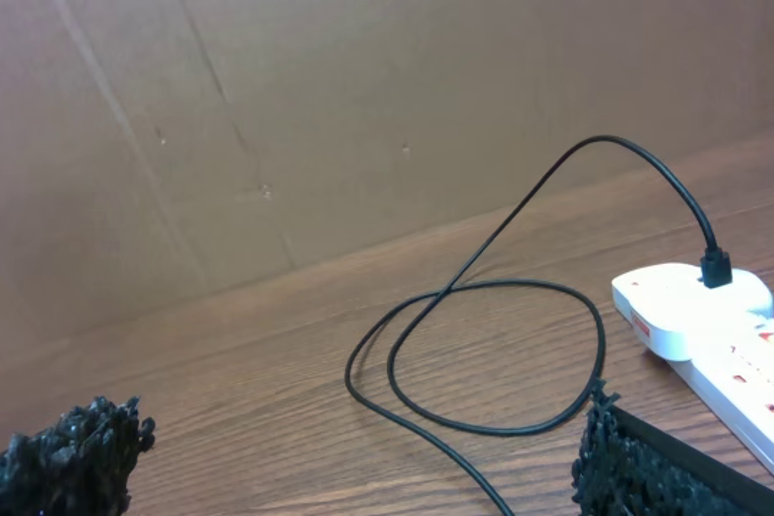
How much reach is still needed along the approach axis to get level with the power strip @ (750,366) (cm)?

14.0

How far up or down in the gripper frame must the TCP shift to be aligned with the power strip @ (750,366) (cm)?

down by 9.3

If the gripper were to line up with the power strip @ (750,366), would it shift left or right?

right

